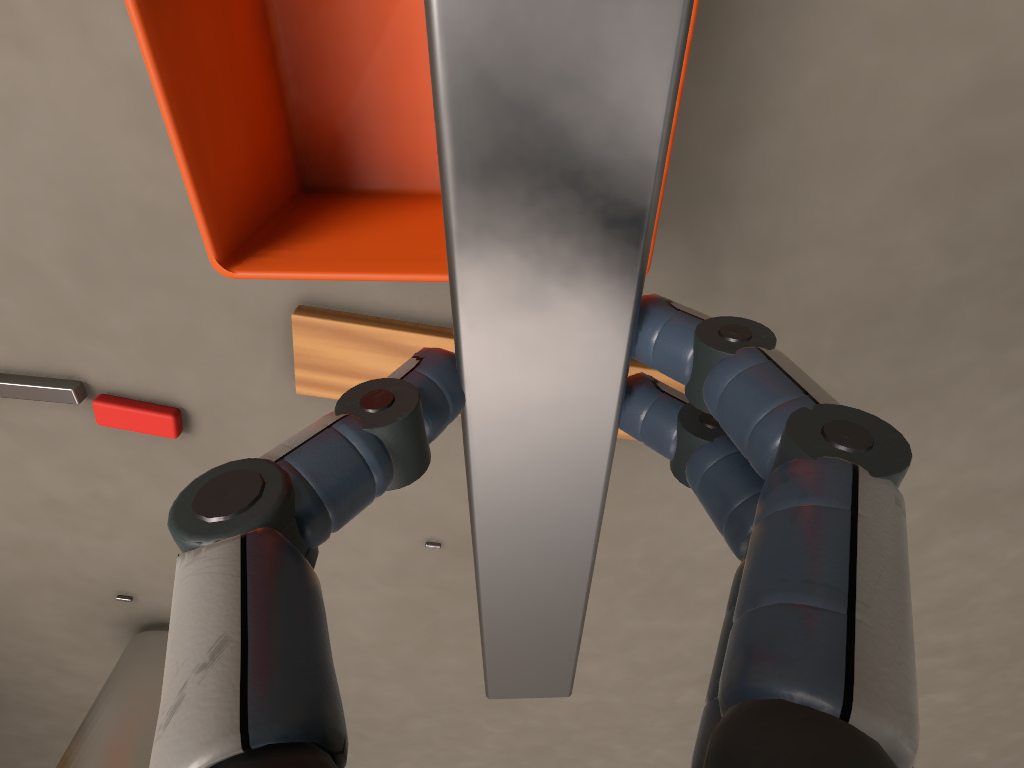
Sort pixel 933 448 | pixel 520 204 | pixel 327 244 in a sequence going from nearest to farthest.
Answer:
pixel 520 204, pixel 327 244, pixel 933 448

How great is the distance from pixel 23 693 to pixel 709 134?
117.1 centimetres

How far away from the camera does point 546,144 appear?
3.11 inches

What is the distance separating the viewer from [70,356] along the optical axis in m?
0.461

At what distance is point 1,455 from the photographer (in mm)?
527

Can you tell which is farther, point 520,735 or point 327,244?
point 520,735

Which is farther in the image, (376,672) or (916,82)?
(376,672)

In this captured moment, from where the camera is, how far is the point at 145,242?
40.3cm

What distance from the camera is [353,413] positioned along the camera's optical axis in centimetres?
9.5

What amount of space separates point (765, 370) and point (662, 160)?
36mm

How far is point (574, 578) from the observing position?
157 mm

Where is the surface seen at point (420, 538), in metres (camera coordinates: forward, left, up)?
(0.608, 0.104, -0.175)

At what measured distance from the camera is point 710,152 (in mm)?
369

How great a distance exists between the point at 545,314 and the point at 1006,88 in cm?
44.1

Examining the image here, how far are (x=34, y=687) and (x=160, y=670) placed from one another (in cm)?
33.2

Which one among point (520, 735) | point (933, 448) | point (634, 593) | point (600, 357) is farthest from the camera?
point (520, 735)

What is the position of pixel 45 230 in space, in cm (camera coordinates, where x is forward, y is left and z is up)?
(39.7, 34.5, 11.4)

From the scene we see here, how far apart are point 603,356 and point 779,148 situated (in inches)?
13.74

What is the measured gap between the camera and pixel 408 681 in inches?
31.58

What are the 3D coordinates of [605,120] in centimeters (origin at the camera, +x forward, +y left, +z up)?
(7.7, -1.3, 3.8)

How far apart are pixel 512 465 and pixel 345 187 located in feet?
1.042

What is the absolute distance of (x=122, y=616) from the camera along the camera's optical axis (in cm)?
69.4

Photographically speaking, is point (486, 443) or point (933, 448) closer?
point (486, 443)
